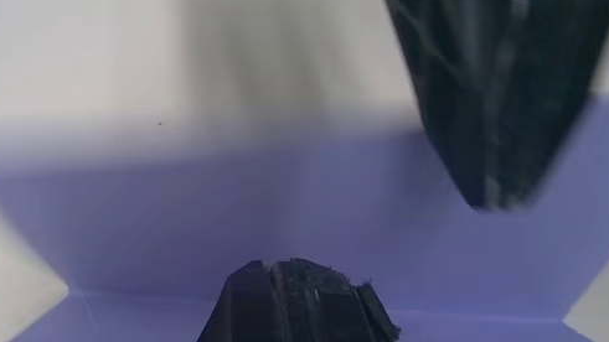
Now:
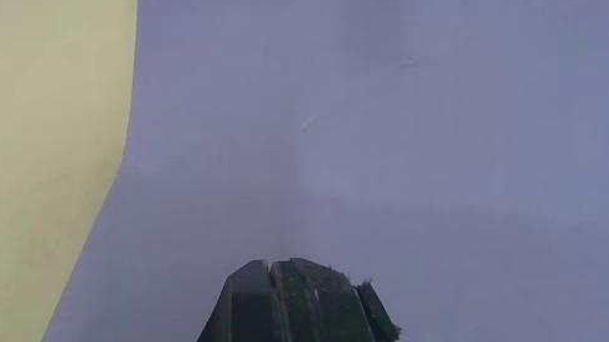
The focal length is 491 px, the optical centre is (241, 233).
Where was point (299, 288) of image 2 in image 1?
on the gripper
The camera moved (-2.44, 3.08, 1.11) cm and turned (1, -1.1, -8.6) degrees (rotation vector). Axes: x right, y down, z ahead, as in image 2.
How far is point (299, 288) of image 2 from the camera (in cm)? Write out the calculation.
Match in image 1: it moves with the camera, so can't triangulate
Estimated depth ~ 7.2 cm
